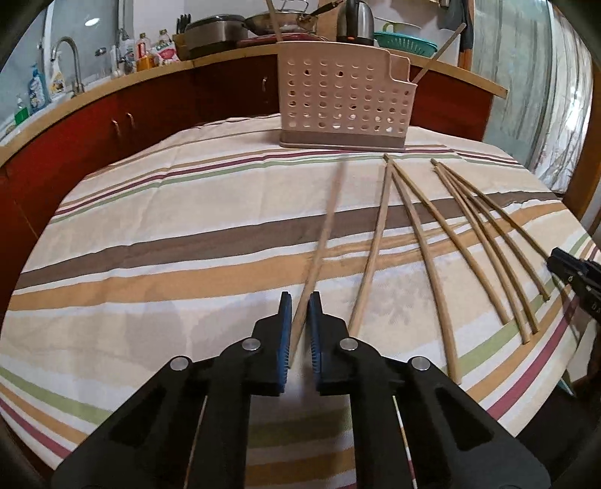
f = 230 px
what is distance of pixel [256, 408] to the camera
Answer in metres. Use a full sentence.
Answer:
The range from the camera to pixel [256, 408] is 0.090 m.
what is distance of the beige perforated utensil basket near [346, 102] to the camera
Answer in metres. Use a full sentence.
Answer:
The range from the camera to the beige perforated utensil basket near [346, 102] is 0.249 m.
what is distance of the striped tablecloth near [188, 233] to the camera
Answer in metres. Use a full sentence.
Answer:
The range from the camera to the striped tablecloth near [188, 233] is 0.176 m.
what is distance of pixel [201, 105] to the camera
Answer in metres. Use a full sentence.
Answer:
The range from the camera to pixel [201, 105] is 0.796 m.
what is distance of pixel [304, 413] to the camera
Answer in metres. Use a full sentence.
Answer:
The range from the camera to pixel [304, 413] is 0.089 m.
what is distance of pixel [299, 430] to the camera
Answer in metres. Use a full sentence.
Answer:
The range from the camera to pixel [299, 430] is 0.082 m.
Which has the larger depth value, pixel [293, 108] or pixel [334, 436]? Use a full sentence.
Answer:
When pixel [293, 108] and pixel [334, 436] are compared by camera distance, the farther is pixel [293, 108].
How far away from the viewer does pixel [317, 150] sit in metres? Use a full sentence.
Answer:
The depth of pixel [317, 150] is 0.291 m.
